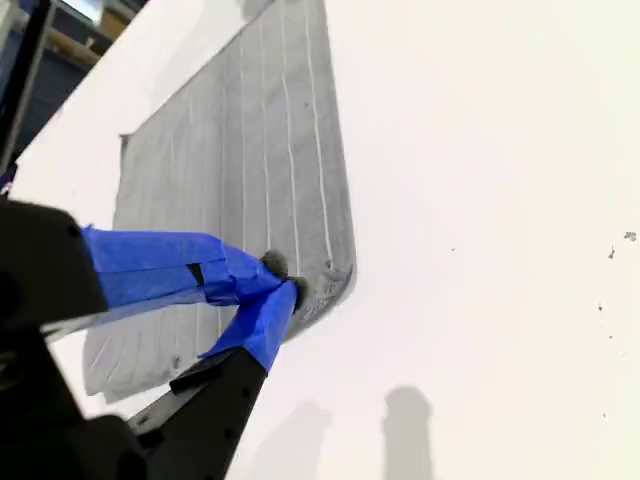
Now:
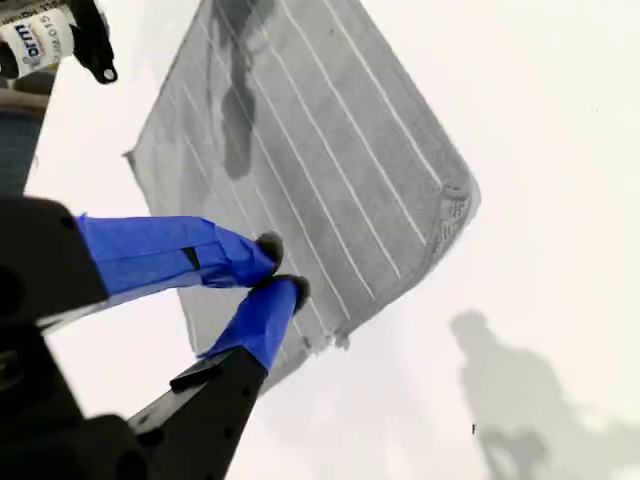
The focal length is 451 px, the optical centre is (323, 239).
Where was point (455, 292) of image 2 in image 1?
[305, 356]
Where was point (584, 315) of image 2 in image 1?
[384, 412]
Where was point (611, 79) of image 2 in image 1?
[469, 226]
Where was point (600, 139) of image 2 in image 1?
[445, 271]
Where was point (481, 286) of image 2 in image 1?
[325, 358]
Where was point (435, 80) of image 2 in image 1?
[359, 175]
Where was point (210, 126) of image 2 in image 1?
[193, 141]
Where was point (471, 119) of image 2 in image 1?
[370, 217]
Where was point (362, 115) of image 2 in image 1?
[300, 180]
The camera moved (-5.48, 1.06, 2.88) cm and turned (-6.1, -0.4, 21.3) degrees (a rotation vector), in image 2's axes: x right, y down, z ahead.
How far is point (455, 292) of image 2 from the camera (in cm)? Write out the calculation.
Same point in image 1: (305, 356)
Lens distortion: small
Corrected for the turn = (305, 356) rotated by (6.1, 0.4, -21.3) degrees = (343, 305)
Shift in x = 343 - 455 = -112 px
Pixels from centre = 343 - 323 = 20 px
Depth = (focal length · move right - pixels from centre · move ahead) / shift = (451 · (-5.48) - 20 · 2.88) / (-112) = (-2471.48 - 57.6) / (-112) = -2529.08 / (-112) = 22.6 cm
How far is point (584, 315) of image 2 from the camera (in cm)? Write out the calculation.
Same point in image 1: (384, 412)
Lens distortion: small
Corrected for the turn = (384, 412) rotated by (6.1, 0.4, -21.3) degrees = (434, 327)
Shift in x = 434 - 584 = -150 px
Pixels from centre = 434 - 323 = 111 px
Depth = (focal length · move right - pixels from centre · move ahead) / shift = (451 · (-5.48) - 111 · 2.88) / (-150) = (-2471.48 - 319.68) / (-150) = -2791.16 / (-150) = 18.6 cm
